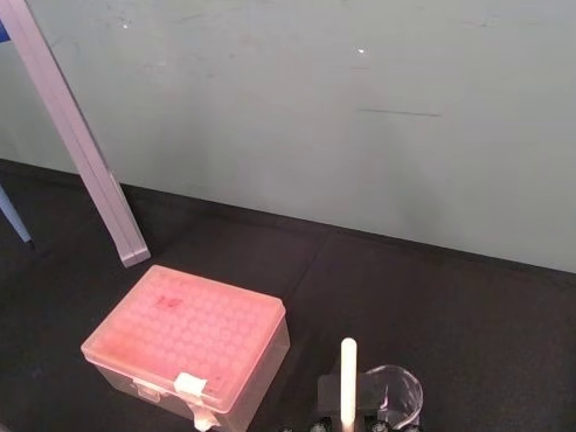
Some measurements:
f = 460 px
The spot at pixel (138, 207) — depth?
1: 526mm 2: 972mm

1

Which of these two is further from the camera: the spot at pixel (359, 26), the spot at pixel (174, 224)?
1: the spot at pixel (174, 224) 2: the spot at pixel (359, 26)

2

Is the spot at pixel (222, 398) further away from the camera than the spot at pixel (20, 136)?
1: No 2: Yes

1

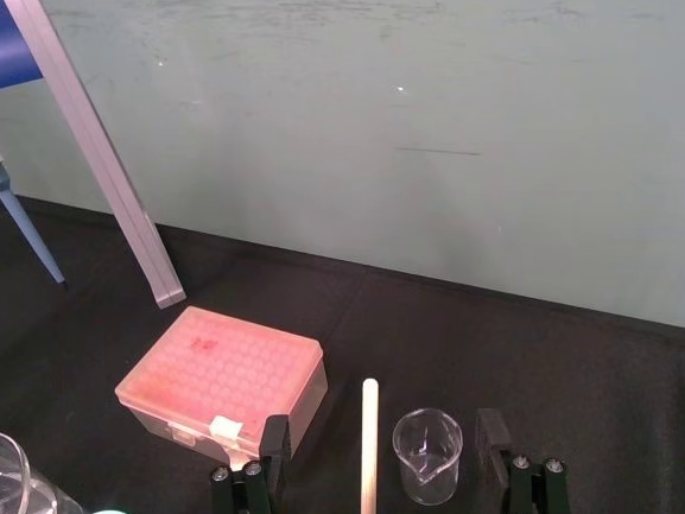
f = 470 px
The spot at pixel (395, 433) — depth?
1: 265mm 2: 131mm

1

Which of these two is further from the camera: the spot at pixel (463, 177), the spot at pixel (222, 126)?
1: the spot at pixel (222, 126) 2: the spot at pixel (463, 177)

1

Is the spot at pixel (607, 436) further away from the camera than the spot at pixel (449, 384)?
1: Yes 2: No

2

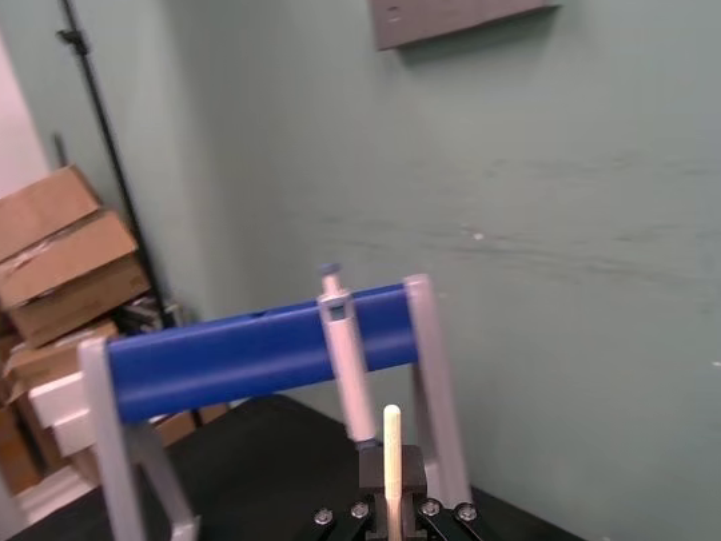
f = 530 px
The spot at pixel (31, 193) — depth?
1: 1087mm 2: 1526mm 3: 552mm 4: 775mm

2

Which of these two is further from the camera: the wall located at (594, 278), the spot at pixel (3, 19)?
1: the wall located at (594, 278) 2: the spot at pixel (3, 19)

2

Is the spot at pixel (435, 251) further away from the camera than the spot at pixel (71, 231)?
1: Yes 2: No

2

